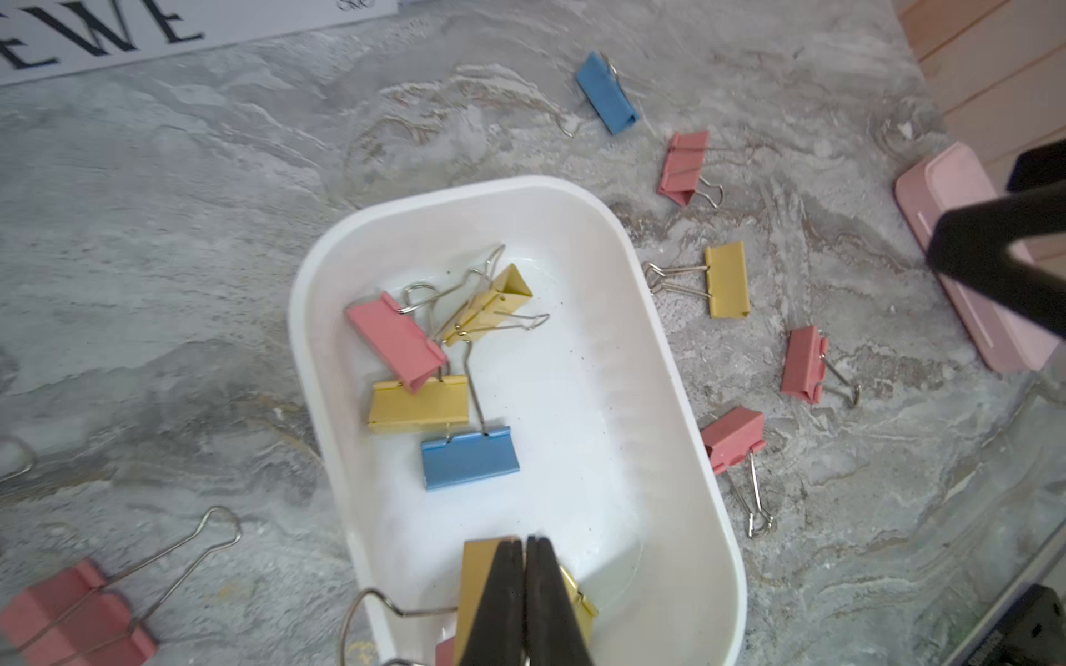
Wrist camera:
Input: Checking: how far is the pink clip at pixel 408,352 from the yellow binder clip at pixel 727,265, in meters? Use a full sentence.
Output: The straight-line distance between the pink clip at pixel 408,352 and the yellow binder clip at pixel 727,265 is 0.225 meters.
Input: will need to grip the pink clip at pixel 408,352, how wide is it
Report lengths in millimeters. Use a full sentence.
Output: The true width of the pink clip at pixel 408,352 is 24 millimeters.
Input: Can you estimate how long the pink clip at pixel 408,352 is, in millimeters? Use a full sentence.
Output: At its longest, the pink clip at pixel 408,352 measures roughly 48 millimeters.
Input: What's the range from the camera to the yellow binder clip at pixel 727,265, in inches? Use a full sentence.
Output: The distance from the camera to the yellow binder clip at pixel 727,265 is 10.5 inches.
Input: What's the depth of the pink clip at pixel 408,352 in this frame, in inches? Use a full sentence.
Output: The pink clip at pixel 408,352 has a depth from the camera of 7.4 inches.
